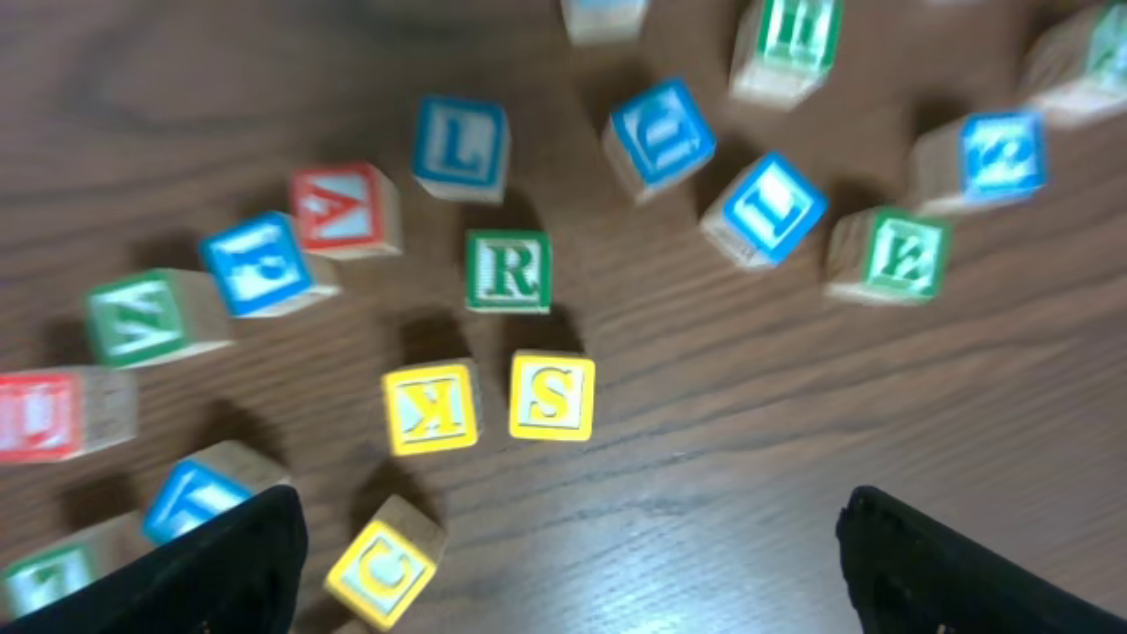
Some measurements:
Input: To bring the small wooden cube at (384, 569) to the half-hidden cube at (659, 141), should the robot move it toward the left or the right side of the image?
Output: right
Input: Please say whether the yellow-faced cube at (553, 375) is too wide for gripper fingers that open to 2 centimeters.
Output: Yes
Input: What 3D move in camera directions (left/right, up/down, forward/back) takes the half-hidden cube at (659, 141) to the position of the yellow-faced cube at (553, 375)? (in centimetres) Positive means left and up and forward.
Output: (+3.9, -8.6, -0.3)
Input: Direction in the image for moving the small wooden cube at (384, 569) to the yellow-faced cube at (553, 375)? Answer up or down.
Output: up
